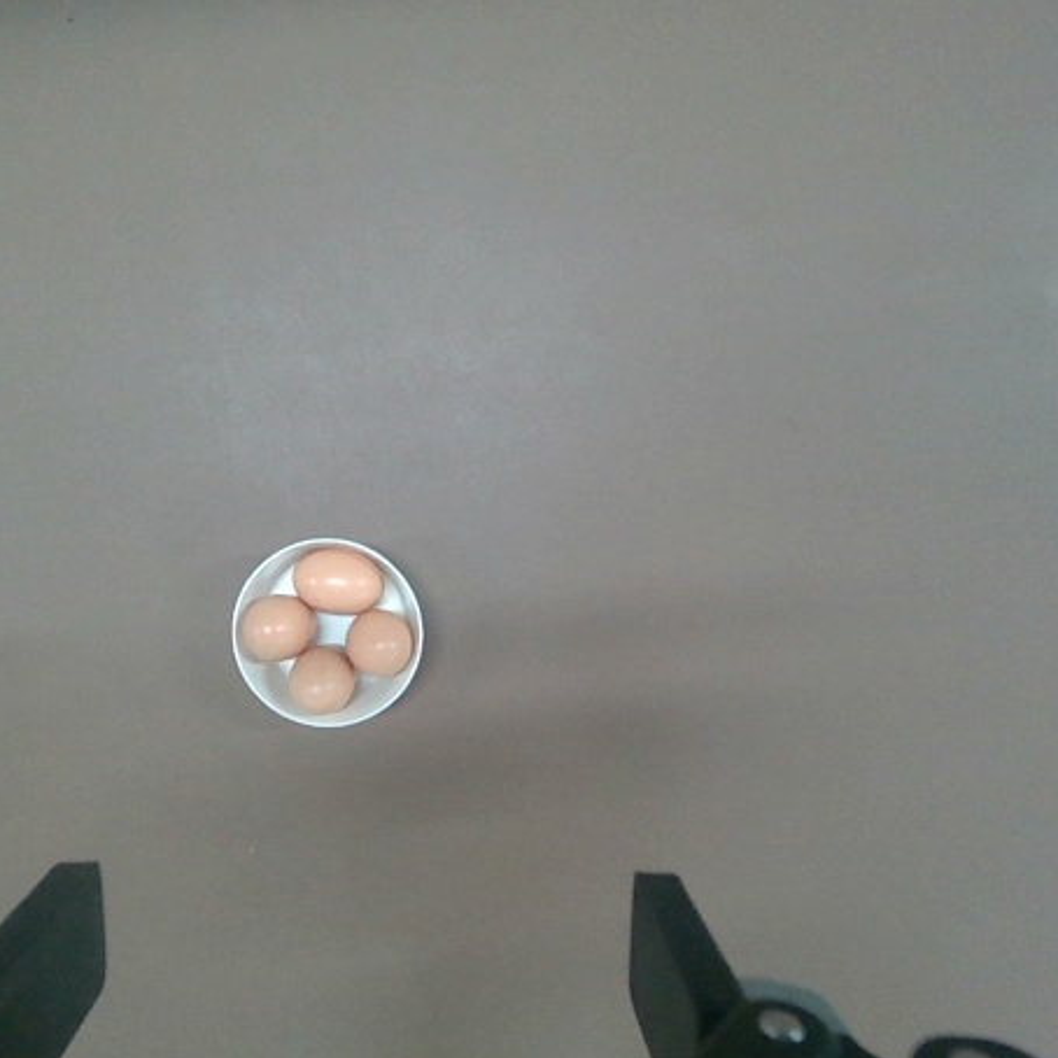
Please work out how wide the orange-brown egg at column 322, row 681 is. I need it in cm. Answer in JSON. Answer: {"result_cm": 4.0}
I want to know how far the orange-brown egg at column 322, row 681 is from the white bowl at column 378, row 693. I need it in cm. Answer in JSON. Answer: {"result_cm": 3.8}
